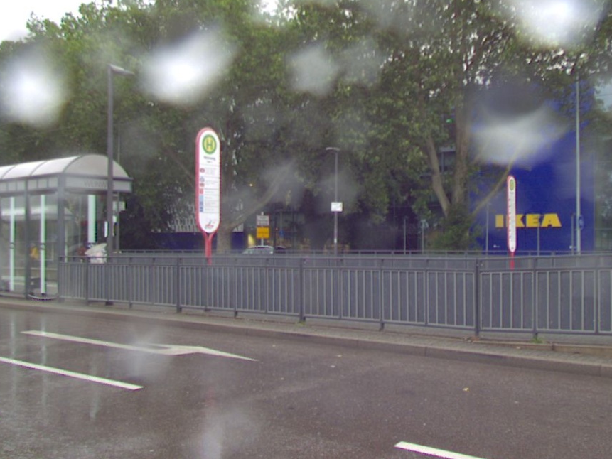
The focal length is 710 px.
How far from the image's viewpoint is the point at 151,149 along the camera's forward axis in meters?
47.4

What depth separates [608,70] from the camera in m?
27.5

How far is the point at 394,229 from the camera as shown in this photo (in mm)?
68681

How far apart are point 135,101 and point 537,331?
35.3 metres

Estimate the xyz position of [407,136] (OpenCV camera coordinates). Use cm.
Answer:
(454, -404, 3159)

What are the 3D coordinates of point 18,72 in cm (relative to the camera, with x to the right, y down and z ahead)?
(-2186, -1156, 5393)

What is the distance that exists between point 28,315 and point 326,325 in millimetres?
7000

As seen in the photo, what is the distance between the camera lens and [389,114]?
33034 millimetres

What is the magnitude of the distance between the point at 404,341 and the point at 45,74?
35.3 metres

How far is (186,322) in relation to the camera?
11.2 meters

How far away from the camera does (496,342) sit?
27.1ft

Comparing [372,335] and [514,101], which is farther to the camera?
[514,101]

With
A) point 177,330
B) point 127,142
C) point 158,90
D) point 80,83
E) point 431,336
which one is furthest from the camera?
point 127,142

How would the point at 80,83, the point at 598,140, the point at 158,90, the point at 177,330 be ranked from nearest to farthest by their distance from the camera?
1. the point at 177,330
2. the point at 598,140
3. the point at 158,90
4. the point at 80,83

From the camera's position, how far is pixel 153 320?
1164cm

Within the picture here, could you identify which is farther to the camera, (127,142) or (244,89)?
(127,142)

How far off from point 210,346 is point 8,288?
6915 mm

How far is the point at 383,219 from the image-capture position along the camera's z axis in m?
49.5

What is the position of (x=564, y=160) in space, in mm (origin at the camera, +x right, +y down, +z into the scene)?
(20981, -5492, 57552)

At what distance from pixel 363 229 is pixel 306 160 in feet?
67.9

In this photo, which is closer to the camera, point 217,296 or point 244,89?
point 217,296

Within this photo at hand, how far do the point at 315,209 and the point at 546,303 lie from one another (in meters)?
53.6

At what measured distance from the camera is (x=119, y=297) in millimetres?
13393
